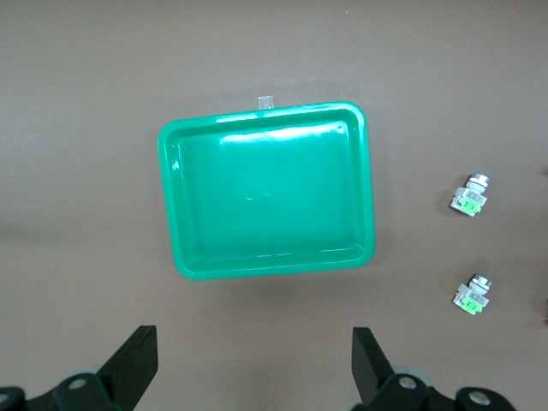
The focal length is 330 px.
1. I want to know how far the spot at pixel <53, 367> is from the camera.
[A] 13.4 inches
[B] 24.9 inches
[B] 24.9 inches
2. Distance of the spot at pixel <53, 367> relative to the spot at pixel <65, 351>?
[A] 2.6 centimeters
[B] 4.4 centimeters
[B] 4.4 centimeters
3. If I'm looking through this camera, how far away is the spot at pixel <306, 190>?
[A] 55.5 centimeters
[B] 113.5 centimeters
[A] 55.5 centimeters
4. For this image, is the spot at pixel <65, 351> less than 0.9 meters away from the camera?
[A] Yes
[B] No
[A] Yes
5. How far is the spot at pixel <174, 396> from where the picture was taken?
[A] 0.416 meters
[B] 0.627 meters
[B] 0.627 meters
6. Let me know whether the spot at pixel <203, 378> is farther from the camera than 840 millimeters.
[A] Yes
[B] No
[B] No
